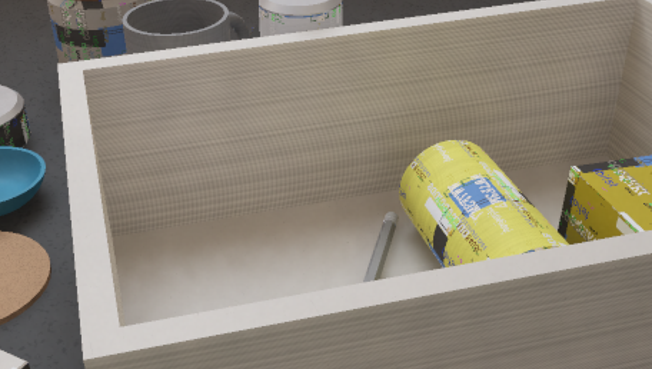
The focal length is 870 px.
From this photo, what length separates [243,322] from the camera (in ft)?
1.007

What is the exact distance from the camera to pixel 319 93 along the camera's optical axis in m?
0.548

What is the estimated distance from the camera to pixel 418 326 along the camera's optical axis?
1.072 ft

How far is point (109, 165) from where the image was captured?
1.739 feet

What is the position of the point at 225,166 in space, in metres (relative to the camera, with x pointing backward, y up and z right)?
(-0.554, 0.011, -0.064)

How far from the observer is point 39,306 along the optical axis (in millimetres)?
501

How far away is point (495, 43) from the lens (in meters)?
0.566

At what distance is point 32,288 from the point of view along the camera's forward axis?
0.510 meters

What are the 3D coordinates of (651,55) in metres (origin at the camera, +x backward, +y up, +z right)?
(-0.574, 0.082, 0.206)

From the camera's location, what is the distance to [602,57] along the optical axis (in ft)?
1.955

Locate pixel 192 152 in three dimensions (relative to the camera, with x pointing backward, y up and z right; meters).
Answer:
(-0.542, 0.020, -0.084)

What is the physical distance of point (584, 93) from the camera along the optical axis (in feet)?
1.990
